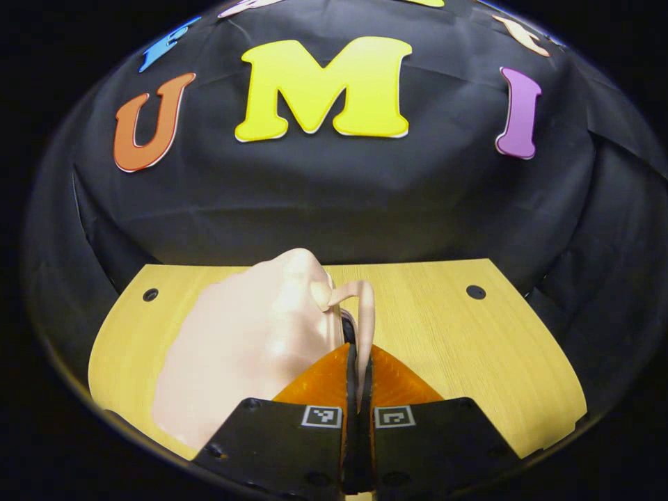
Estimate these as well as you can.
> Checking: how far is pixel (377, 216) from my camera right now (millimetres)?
about 475 millimeters
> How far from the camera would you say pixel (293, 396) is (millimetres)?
about 78 millimeters
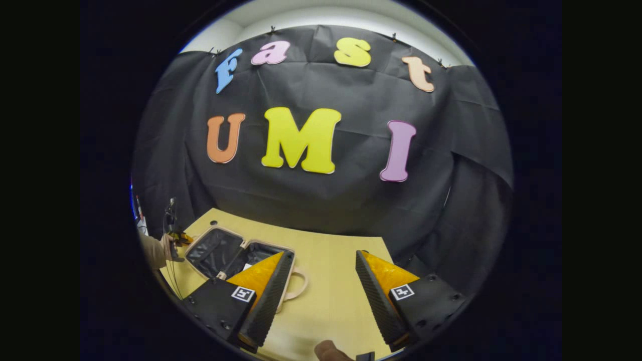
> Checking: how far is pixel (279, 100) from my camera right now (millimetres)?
about 651 millimeters
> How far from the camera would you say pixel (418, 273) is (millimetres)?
about 857 millimeters
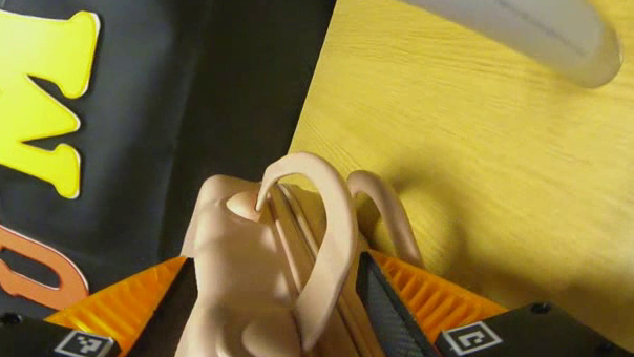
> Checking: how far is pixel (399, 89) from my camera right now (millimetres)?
about 294 millimeters
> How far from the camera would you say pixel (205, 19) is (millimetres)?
about 427 millimeters
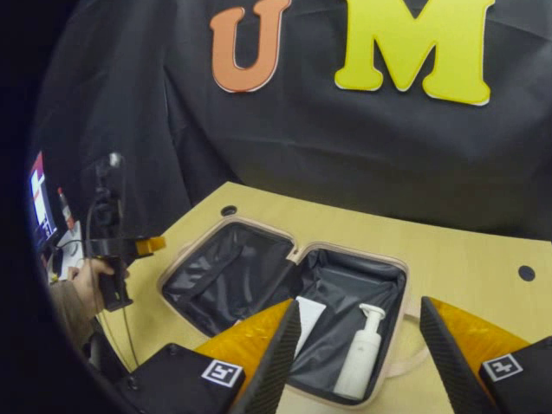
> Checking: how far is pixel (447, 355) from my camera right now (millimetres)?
about 80 millimeters
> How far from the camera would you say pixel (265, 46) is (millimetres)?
about 681 millimeters
